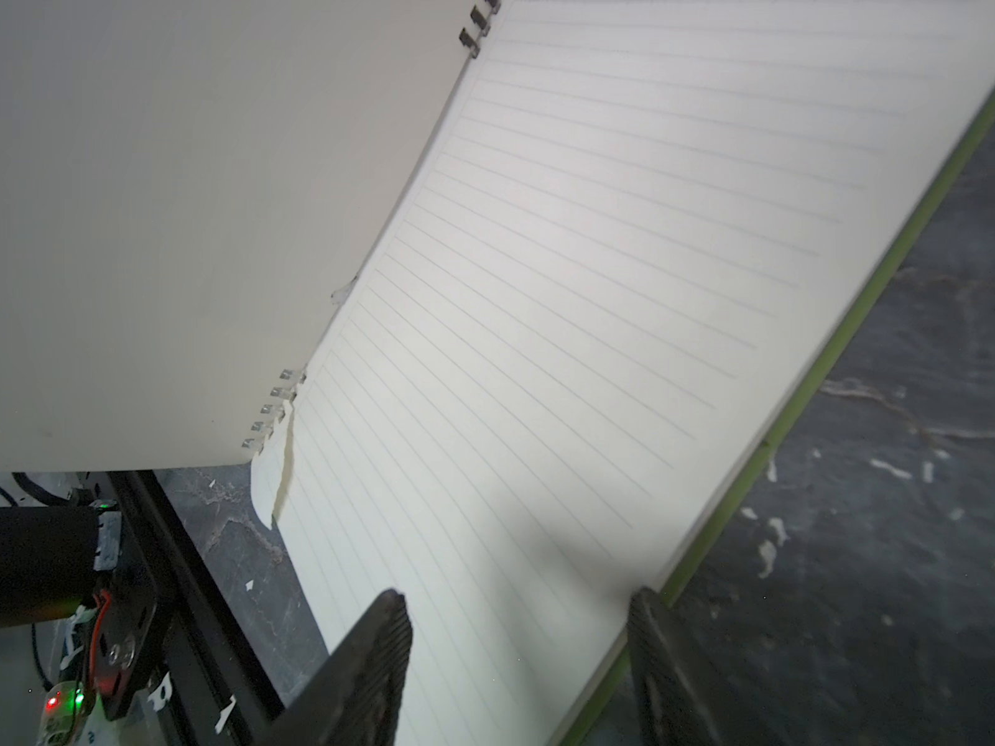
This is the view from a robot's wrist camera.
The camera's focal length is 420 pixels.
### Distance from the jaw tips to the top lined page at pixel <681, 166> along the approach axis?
Roughly 7 centimetres.

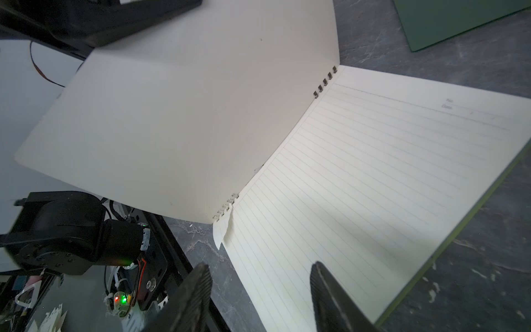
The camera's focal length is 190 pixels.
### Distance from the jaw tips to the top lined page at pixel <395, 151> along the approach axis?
Roughly 9 centimetres.

